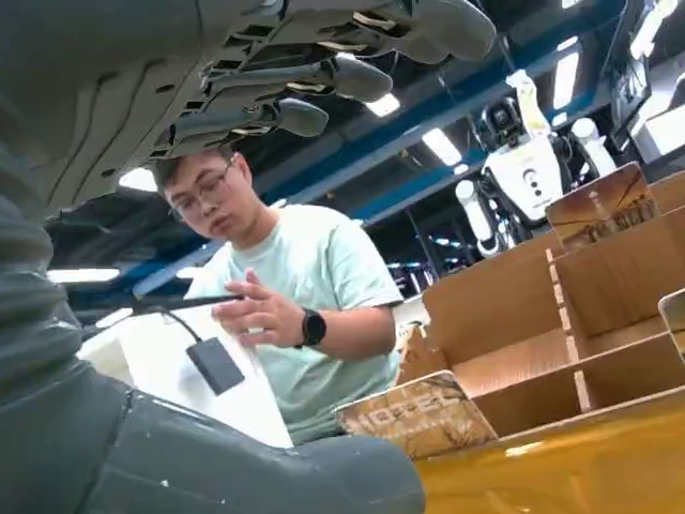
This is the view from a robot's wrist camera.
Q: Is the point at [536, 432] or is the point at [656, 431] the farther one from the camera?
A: point at [536, 432]
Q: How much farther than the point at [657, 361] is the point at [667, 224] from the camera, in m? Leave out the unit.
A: 0.078
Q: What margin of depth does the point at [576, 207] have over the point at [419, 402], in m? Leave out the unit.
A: 0.081
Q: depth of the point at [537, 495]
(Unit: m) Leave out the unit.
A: 0.158
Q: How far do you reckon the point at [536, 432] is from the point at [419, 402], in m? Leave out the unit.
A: 0.043
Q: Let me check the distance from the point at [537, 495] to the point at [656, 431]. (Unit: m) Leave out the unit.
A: 0.047
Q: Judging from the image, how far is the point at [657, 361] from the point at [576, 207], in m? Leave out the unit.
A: 0.117
